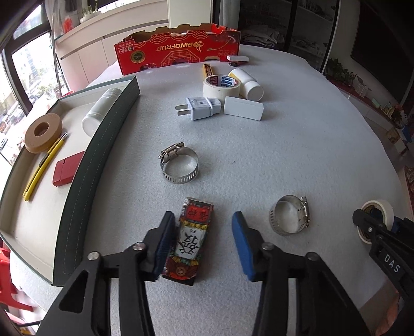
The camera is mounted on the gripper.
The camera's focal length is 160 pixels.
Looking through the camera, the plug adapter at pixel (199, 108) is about 17.7 centimetres away.
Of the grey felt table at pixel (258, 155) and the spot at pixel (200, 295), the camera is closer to the spot at pixel (200, 295).
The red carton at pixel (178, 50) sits 27.6 centimetres from the camera.
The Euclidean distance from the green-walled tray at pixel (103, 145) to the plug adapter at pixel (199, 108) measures 11.8 centimetres.
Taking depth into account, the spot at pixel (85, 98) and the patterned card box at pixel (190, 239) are 31.0 centimetres apart.
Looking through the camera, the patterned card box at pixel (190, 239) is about 10.5 centimetres away.
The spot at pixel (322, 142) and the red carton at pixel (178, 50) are 34.4 centimetres apart.
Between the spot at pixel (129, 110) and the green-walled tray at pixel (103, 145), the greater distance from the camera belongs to the spot at pixel (129, 110).
